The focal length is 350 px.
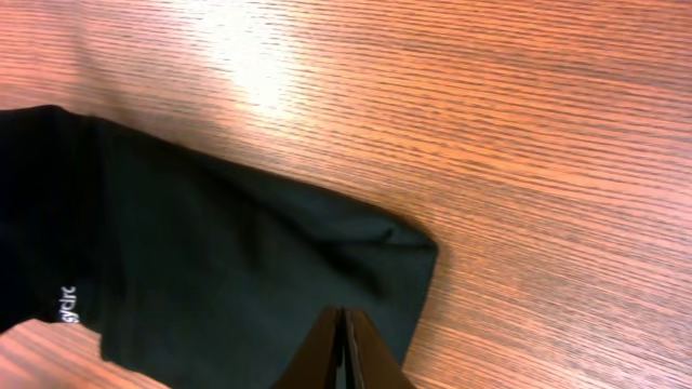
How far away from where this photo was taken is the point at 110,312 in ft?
0.770

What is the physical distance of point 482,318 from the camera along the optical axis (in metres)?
0.182

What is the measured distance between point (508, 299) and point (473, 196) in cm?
5.6

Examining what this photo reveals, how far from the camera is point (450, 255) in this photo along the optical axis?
180mm

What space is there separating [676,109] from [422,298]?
13.5 cm

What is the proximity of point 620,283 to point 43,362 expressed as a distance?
1.417 ft

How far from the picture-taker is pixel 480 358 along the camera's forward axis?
187mm

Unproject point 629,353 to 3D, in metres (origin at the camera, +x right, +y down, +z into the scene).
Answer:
(0.136, 0.076, 0.165)

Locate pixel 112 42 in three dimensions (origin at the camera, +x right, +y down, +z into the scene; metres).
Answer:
(-0.143, -0.094, 0.215)

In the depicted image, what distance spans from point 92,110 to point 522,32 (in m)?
0.258

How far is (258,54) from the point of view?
7.43 inches

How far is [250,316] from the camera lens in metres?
0.207

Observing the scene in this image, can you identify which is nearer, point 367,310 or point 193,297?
point 367,310

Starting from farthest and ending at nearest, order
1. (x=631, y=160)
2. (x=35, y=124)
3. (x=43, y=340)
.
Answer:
1. (x=43, y=340)
2. (x=35, y=124)
3. (x=631, y=160)

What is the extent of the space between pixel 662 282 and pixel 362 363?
0.549 feet

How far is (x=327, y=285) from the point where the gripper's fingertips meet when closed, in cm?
9.6

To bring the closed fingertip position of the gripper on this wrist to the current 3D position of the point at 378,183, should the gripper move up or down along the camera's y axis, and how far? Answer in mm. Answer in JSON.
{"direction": "up", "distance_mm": 40}

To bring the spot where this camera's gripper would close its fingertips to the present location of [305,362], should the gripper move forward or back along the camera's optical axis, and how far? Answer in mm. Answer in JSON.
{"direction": "back", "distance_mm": 33}

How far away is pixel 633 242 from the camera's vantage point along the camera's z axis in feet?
0.508

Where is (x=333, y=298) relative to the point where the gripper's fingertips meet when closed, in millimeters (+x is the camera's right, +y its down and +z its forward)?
(-5, 22, 95)

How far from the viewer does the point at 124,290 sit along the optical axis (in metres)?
0.230

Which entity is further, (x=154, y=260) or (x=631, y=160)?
(x=154, y=260)

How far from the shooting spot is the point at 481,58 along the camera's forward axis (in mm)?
158

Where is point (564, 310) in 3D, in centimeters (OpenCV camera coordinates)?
(10.8, 5.7, 16.9)

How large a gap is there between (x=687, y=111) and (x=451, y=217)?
102mm

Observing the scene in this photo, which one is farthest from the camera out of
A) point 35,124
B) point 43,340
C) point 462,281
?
point 43,340
